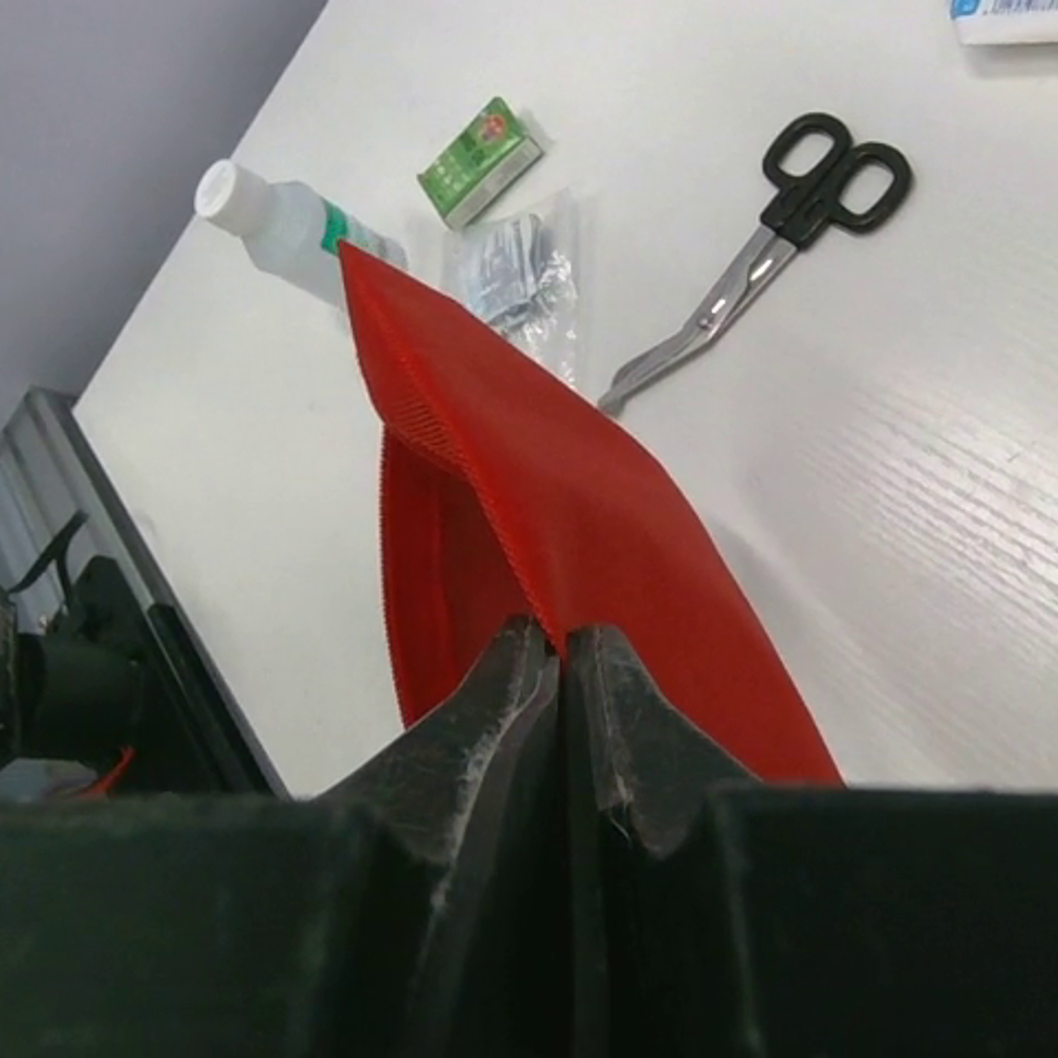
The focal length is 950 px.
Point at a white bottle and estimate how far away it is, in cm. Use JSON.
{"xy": [292, 225], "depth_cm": 43.5}
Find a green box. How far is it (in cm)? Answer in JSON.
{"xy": [492, 153], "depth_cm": 45.0}
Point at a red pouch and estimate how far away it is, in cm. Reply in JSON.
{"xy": [536, 519], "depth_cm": 16.1}
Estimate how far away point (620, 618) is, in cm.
16.6
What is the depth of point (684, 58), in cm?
41.7
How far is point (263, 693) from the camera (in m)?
0.470
